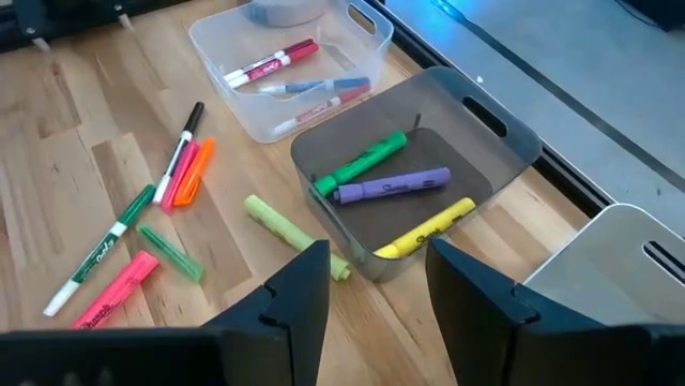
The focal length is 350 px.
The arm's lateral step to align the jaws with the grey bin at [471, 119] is 11.9 centimeters right.
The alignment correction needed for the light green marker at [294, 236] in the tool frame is 6.2 centimeters left and 9.5 centimeters down.
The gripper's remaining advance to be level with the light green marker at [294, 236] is 19.2 centimeters.
